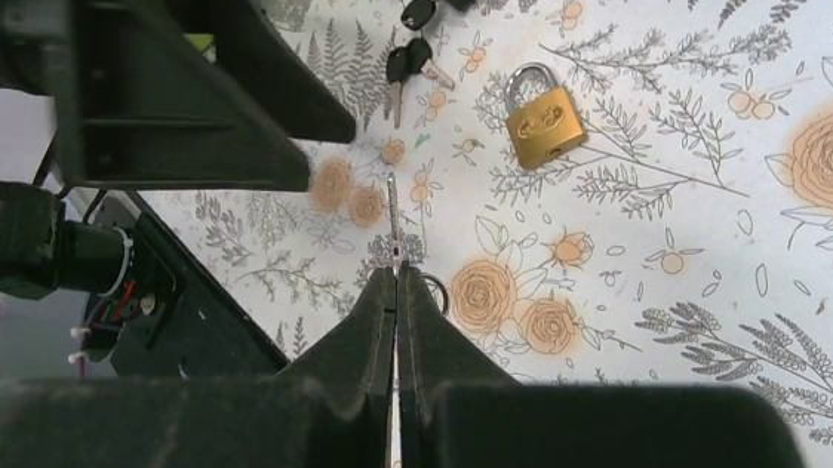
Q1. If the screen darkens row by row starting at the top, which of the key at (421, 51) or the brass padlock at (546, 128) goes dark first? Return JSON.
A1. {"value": "the key"}

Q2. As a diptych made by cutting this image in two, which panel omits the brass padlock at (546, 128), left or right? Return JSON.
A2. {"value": "left"}

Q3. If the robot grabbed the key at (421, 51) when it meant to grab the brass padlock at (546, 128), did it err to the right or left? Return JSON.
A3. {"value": "left"}

